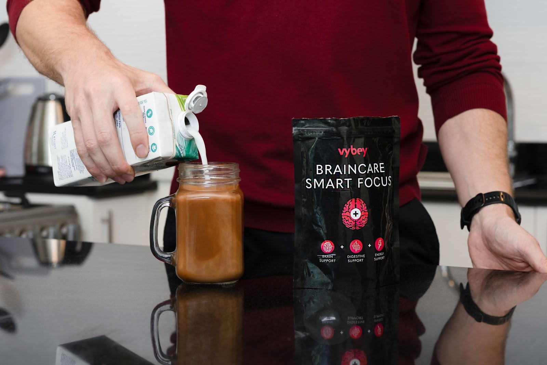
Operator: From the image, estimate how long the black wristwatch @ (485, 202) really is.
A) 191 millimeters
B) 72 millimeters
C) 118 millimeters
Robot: B) 72 millimeters
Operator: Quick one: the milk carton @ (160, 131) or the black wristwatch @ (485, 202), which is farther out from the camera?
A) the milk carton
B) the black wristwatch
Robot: B) the black wristwatch
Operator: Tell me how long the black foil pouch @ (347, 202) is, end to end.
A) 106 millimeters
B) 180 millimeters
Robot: B) 180 millimeters
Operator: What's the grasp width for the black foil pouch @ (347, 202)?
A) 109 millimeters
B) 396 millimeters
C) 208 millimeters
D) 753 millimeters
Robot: A) 109 millimeters
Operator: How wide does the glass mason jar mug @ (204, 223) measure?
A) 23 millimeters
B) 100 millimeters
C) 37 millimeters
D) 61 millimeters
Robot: B) 100 millimeters
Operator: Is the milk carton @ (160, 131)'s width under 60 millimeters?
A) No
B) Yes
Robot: A) No
